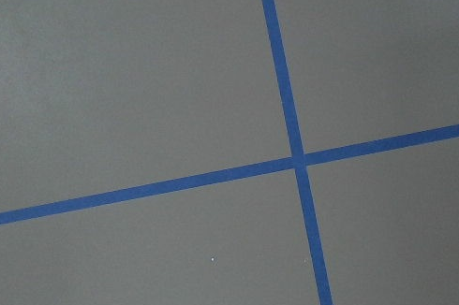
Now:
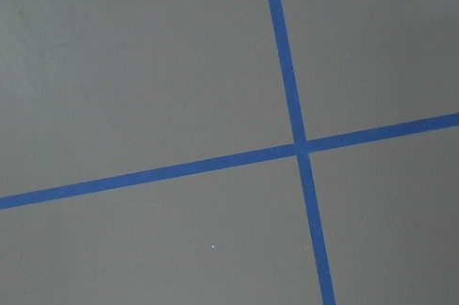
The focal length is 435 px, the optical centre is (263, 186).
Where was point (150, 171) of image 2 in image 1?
[149, 185]
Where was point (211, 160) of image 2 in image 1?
[209, 174]
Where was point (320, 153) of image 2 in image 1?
[318, 166]
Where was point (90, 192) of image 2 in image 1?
[90, 206]
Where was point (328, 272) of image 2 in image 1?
[327, 284]
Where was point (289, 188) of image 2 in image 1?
[288, 201]
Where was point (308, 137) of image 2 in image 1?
[306, 151]
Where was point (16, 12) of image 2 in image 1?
[17, 30]
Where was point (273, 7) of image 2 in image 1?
[270, 23]
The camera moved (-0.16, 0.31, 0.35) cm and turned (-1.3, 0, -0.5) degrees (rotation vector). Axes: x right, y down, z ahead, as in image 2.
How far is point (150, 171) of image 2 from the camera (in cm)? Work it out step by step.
In image 1: (149, 185)
Lens distortion: small
Without the rotation = (149, 185) rotated by (1.3, 0, 0.5) degrees = (149, 174)
Shift in y = 174 - 171 = 3 px, too small to triangulate
Depth ≈ 37.2 cm
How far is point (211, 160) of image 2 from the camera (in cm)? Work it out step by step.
In image 1: (209, 174)
Lens distortion: small
Without the rotation = (209, 174) rotated by (1.3, 0, 0.5) degrees = (209, 164)
Shift in y = 164 - 160 = 4 px, too small to triangulate
Depth ≈ 36.8 cm
